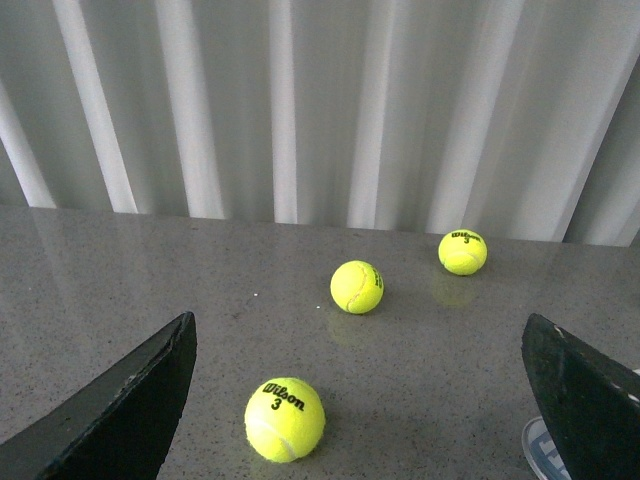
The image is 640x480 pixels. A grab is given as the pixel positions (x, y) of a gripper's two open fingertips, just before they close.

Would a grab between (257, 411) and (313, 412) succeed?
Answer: No

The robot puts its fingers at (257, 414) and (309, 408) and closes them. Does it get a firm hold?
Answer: No

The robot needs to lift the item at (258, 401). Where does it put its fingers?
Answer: [[234, 422], [336, 421]]

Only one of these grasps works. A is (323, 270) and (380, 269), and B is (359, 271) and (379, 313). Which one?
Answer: B

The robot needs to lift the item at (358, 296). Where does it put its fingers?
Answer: [[325, 287], [388, 294]]

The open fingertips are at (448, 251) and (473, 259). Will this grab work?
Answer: No

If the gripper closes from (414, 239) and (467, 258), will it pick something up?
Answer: No

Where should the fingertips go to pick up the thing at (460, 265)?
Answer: [[434, 250], [490, 259]]

